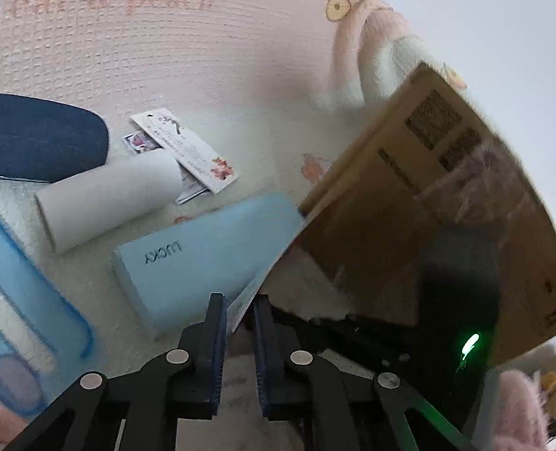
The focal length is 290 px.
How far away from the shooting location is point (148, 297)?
13.0cm

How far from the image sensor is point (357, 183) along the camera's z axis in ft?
0.650

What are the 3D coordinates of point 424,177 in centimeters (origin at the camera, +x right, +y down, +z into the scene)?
(9.8, -3.1, 17.0)

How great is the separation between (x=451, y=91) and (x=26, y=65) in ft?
0.887

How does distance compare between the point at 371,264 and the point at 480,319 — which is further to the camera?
the point at 371,264

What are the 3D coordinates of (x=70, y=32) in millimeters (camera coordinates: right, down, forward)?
(-140, -140, 126)

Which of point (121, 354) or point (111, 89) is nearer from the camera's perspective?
point (121, 354)

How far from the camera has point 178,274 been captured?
14.6cm

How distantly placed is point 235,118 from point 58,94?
0.661ft

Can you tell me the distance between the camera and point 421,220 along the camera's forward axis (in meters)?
0.185

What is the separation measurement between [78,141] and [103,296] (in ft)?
0.334

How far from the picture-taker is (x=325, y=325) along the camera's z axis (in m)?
0.177

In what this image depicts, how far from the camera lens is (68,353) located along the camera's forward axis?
0.109 metres

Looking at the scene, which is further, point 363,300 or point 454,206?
point 363,300

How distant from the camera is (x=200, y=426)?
0.129m

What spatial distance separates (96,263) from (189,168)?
10.7 centimetres

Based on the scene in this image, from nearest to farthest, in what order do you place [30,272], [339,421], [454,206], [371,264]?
[339,421]
[30,272]
[454,206]
[371,264]

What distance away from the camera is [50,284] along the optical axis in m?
0.121

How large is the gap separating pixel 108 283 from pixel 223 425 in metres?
0.111

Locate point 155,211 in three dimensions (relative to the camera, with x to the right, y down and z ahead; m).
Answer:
(-0.087, -0.010, 0.191)

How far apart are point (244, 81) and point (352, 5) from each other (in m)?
0.251

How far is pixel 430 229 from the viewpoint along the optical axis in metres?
0.183

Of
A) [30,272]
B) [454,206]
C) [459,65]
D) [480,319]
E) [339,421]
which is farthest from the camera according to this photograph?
[459,65]
